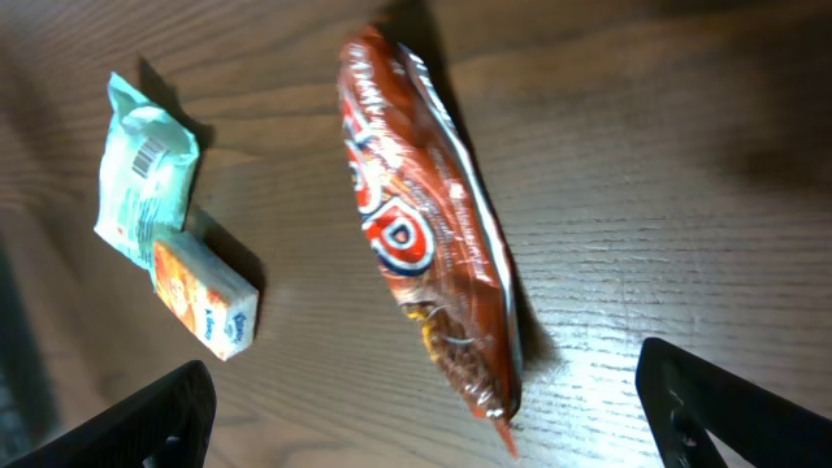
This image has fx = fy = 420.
The longest side of the glossy red plastic packet is approximately 6.1in.
The width of the glossy red plastic packet is 2.0in.
The camera's distance to the glossy red plastic packet comes out to 6.5in.
